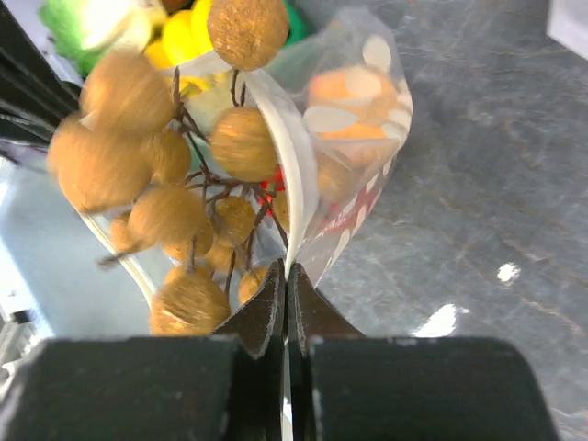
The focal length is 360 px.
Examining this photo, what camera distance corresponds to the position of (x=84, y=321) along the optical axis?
638 mm

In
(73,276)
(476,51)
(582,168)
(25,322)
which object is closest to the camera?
(582,168)

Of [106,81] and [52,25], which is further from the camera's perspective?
[52,25]

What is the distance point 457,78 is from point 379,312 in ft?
0.821

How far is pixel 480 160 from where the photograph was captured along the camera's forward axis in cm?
33.8

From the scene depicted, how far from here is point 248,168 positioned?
0.133 metres

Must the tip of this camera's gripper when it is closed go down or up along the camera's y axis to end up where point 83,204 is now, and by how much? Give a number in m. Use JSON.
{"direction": "up", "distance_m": 0.026}

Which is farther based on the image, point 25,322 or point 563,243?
point 25,322

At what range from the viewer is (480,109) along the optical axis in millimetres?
337

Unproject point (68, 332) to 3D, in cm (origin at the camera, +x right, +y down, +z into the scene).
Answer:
(-41.7, 20.6, 66.2)

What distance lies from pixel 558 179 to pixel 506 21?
5.97 inches

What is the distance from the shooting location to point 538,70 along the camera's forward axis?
0.314 metres

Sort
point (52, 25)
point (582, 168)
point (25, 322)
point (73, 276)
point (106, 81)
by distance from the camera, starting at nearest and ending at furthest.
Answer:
point (106, 81) → point (582, 168) → point (52, 25) → point (73, 276) → point (25, 322)

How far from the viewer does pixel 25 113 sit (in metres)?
0.141

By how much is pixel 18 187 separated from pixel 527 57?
0.885m

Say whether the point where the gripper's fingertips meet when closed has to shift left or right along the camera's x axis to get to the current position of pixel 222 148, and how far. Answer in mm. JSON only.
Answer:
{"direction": "left", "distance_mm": 23}

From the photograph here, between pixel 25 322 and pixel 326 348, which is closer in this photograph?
pixel 326 348

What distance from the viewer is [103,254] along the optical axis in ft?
1.993

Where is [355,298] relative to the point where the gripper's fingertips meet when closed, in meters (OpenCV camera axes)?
(0.072, 0.065, 0.252)

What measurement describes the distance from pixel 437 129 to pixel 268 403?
1.161 ft

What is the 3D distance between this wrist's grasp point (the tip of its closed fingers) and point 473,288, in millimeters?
267

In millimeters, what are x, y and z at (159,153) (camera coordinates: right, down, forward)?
(-48, -25, 130)

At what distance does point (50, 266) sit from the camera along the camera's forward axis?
0.683m

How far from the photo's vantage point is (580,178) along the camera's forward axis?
0.303 meters

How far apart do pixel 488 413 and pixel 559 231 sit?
0.355 metres

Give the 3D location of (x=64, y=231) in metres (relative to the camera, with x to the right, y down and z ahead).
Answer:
(-0.422, 0.018, 0.660)
